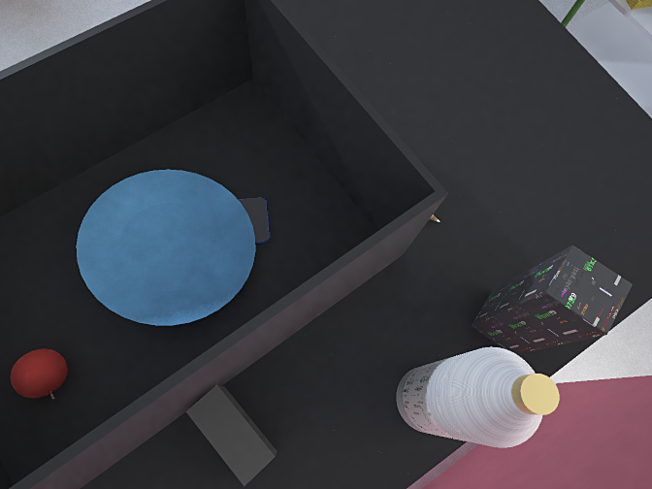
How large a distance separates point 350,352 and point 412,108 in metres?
0.425

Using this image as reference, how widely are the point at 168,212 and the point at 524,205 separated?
55.4 centimetres

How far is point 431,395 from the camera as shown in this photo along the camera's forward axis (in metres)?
0.487

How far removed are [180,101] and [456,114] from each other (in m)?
0.455

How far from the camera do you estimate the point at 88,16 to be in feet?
6.438

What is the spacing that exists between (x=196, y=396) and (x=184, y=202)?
283 millimetres

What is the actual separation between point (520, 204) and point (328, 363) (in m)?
0.399

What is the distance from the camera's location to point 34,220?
2.266ft

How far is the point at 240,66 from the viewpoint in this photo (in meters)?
0.751

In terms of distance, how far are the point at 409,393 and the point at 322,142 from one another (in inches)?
14.66

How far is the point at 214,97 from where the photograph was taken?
775mm

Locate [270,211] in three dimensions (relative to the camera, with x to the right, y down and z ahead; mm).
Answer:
(-86, -49, 721)

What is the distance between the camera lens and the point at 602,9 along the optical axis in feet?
5.313

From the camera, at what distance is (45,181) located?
687 millimetres

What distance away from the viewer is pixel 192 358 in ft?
2.112

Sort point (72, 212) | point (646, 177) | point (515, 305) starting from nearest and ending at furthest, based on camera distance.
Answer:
1. point (515, 305)
2. point (72, 212)
3. point (646, 177)

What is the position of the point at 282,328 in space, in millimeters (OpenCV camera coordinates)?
(-51, 99, 556)

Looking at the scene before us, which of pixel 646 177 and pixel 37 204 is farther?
pixel 646 177

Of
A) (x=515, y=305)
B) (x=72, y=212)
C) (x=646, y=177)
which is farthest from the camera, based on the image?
(x=646, y=177)

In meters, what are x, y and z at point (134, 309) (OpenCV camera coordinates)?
(-0.249, 0.084, 0.611)

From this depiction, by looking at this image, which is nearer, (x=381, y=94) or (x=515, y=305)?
(x=515, y=305)

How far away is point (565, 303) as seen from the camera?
1.588 feet

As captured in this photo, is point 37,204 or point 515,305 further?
point 37,204
